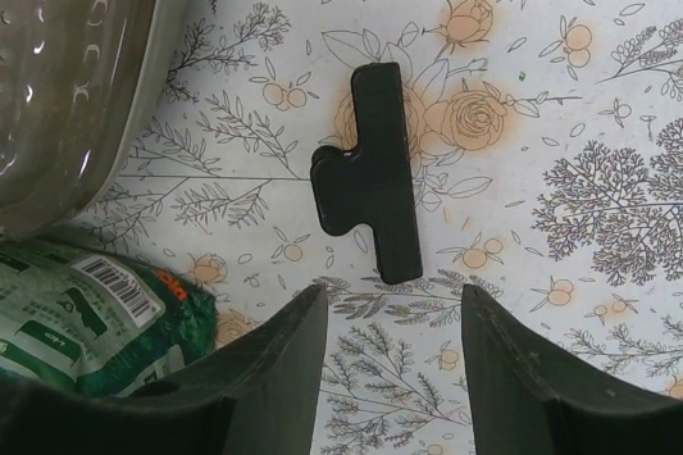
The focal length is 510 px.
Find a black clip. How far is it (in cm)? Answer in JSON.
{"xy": [373, 169], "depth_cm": 21.8}
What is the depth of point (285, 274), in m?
0.256
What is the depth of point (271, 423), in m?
0.085
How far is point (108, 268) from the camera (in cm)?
22.6
